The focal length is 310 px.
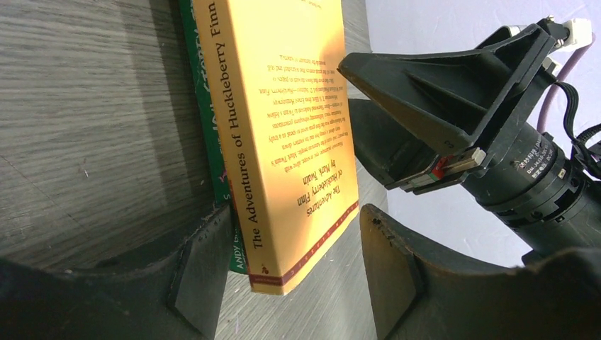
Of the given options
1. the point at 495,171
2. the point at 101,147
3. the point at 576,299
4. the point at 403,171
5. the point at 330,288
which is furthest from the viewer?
the point at 330,288

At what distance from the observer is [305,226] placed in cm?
15.0

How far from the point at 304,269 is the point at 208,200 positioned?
5.8 centimetres

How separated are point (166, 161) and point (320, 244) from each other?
86 mm

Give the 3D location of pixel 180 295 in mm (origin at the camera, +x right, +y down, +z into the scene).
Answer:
(-32, 33, 81)

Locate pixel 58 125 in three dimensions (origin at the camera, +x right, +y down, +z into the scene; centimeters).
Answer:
(-7.6, -1.5, 9.5)

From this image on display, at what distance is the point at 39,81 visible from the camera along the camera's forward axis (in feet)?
0.299

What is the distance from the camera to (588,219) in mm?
185

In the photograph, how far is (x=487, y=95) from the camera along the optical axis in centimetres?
17.1

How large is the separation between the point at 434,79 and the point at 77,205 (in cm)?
17.7

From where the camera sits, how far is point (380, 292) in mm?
106

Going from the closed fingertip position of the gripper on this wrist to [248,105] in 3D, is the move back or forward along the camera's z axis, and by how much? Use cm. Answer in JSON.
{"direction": "back", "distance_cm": 3.1}

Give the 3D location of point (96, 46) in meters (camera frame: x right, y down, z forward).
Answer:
(-0.072, -0.044, 0.107)

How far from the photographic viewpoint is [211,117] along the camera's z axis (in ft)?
0.449

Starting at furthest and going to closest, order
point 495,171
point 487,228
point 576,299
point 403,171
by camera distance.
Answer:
1. point 487,228
2. point 403,171
3. point 495,171
4. point 576,299

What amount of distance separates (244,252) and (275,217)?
22 mm

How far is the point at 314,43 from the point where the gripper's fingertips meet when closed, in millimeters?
89

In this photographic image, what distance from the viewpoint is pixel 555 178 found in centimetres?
18.4

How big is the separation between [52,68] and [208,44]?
0.167 feet

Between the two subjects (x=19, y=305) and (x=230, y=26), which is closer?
(x=19, y=305)

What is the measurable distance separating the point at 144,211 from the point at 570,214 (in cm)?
23.7

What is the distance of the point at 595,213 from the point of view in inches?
7.30

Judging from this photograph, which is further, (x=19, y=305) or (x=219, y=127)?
(x=219, y=127)

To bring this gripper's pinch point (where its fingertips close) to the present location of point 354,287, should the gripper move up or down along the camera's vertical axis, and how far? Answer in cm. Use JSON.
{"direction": "down", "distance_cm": 11.5}

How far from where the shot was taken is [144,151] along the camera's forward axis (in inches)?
4.79

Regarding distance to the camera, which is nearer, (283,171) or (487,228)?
(283,171)

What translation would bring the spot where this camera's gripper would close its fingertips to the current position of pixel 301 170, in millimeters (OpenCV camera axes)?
(3, -19, 0)
